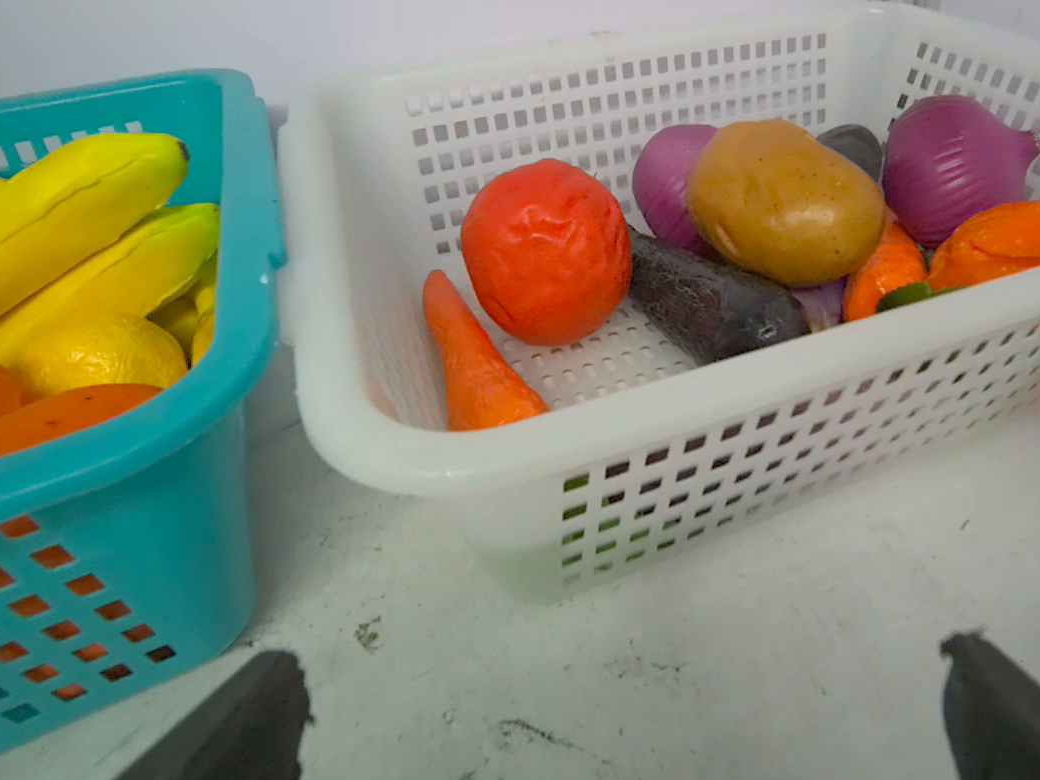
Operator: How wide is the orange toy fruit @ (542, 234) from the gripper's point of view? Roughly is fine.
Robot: 68 mm
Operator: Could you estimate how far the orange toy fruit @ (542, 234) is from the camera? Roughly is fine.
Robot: 269 mm
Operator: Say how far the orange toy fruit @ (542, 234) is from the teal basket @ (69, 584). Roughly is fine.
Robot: 172 mm
